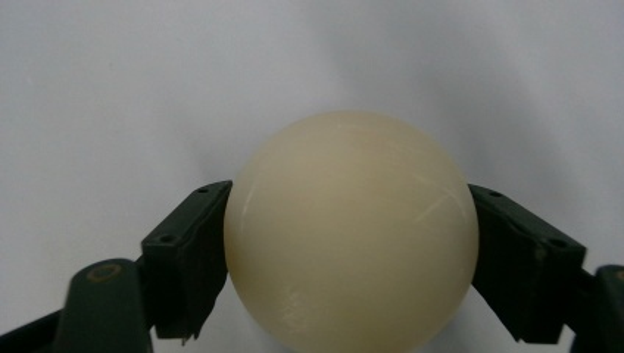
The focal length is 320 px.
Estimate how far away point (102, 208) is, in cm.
11.3
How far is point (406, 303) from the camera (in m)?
0.073
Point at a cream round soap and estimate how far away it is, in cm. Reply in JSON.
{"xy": [352, 231], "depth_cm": 7.2}
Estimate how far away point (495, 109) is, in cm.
11.3
